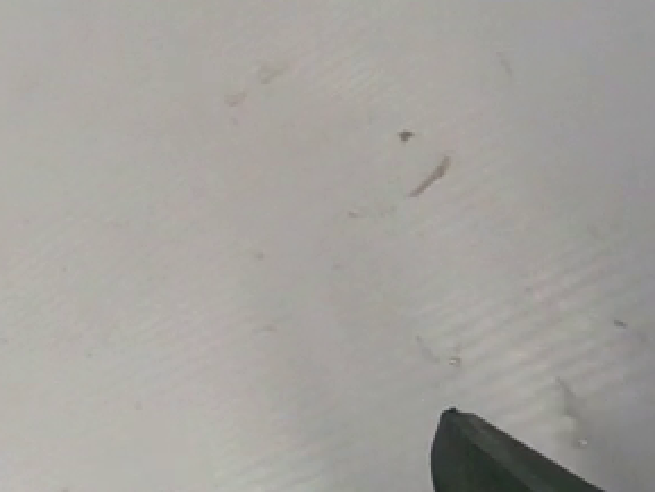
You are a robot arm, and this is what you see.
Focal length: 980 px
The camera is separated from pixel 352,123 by 323 mm.
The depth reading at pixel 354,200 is 318 mm.
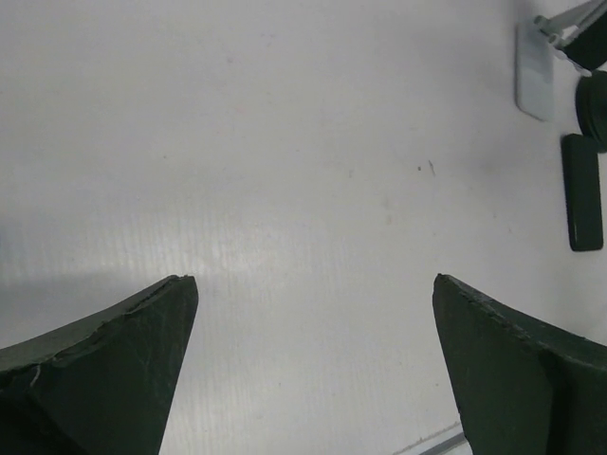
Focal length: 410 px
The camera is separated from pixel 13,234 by 213 mm.
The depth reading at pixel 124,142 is 244 mm.
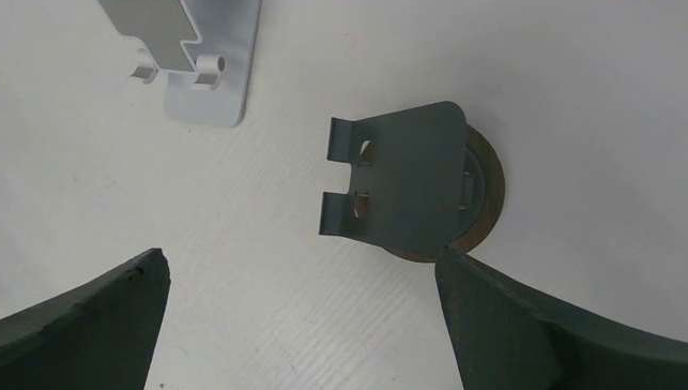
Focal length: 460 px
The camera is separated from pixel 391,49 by 309 mm.
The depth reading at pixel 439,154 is 198 mm.
